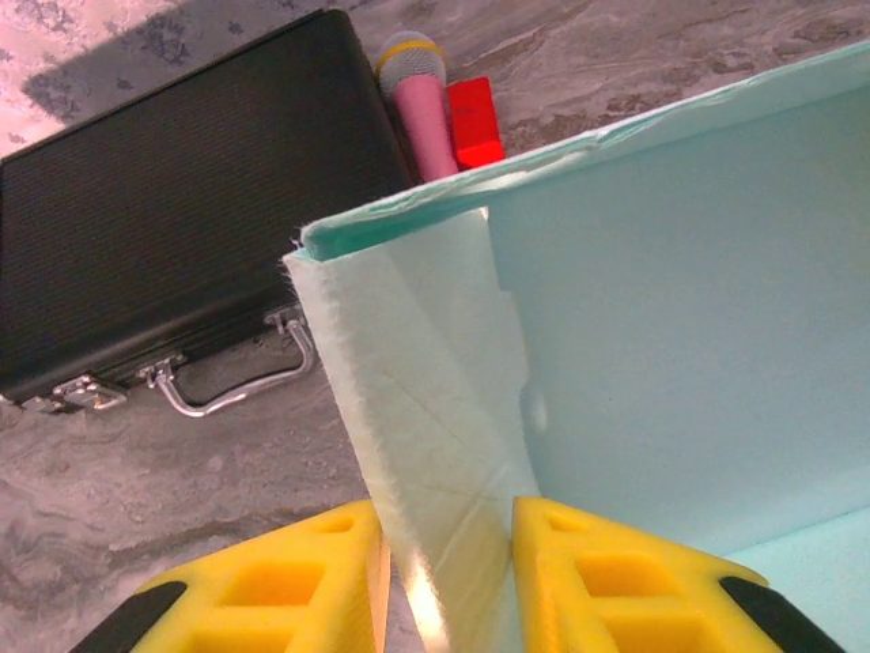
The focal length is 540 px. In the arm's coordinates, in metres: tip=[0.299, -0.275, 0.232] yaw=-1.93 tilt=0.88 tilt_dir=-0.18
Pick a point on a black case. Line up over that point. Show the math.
Black case: pixel (152, 218)
Where the gripper would land: (449, 528)
Offset right in the image ≈ -0.228 m
Offset up in the image ≈ 0.198 m
Image right, in the arm's axes = (cos(yaw), sin(yaw)) = (cos(-1.93), sin(-1.93)) = (-0.352, -0.936)
Image up, in the arm's axes = (-sin(yaw), cos(yaw)) = (0.936, -0.352)
Move = offset right × image right + offset up × image up = -0.228 × (-0.352, -0.936) + 0.198 × (0.936, -0.352) = (0.266, 0.144) m
Goal = tip + move = (0.299, -0.275) + (0.266, 0.144) = (0.565, -0.131) m
Distance to move = √(0.266² + 0.144²) = 0.302 m
Lined up already (within 0.02 m)? 0.302 ≥ 0.02, so no
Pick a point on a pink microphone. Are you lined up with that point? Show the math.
Pink microphone: pixel (412, 74)
Where the gripper would land: (449, 528)
Offset right in the image ≈ -0.060 m
Offset up in the image ≈ 0.304 m
Image right, in the arm's axes = (cos(yaw), sin(yaw)) = (cos(-1.93), sin(-1.93)) = (-0.352, -0.936)
Image up, in the arm's axes = (-sin(yaw), cos(yaw)) = (0.936, -0.352)
Move = offset right × image right + offset up × image up = -0.060 × (-0.352, -0.936) + 0.304 × (0.936, -0.352) = (0.306, -0.051) m
Goal = tip + move = (0.299, -0.275) + (0.306, -0.051) = (0.605, -0.326) m
Distance to move = √(0.306² + (-0.051)²) = 0.310 m
Lined up (within 0.02 m)? 0.310 ≥ 0.02, so no
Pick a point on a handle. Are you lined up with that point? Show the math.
Handle: pixel (158, 374)
Where the gripper would land: (449, 528)
Offset right in the image ≈ -0.230 m
Offset up in the image ≈ 0.105 m
Image right, in the arm's axes = (cos(yaw), sin(yaw)) = (cos(-1.93), sin(-1.93)) = (-0.352, -0.936)
Image up, in the arm's axes = (-sin(yaw), cos(yaw)) = (0.936, -0.352)
Move = offset right × image right + offset up × image up = -0.230 × (-0.352, -0.936) + 0.105 × (0.936, -0.352) = (0.179, 0.178) m
Goal = tip + move = (0.299, -0.275) + (0.179, 0.178) = (0.478, -0.097) m
Distance to move = √(0.179² + 0.178²) = 0.252 m
Lined up (within 0.02 m)? 0.252 ≥ 0.02, so no
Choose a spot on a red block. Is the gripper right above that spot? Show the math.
Red block: pixel (479, 148)
Where the gripper would land: (449, 528)
Offset right in the image ≈ -0.017 m, after correcting for the viewing angle (in raw pixels, the point is right of the landing spot)
Offset up in the image ≈ 0.245 m
Image right, in the arm's axes = (cos(yaw), sin(yaw)) = (cos(-1.93), sin(-1.93)) = (-0.352, -0.936)
Image up, in the arm's axes = (-sin(yaw), cos(yaw)) = (0.936, -0.352)
Move = offset right × image right + offset up × image up = -0.017 × (-0.352, -0.936) + 0.245 × (0.936, -0.352) = (0.235, -0.070) m
Goal = tip + move = (0.299, -0.275) + (0.235, -0.070) = (0.534, -0.345) m
Distance to move = √(0.235² + (-0.070)²) = 0.245 m
Lined up (within 0.02 m)? 0.245 ≥ 0.02, so no
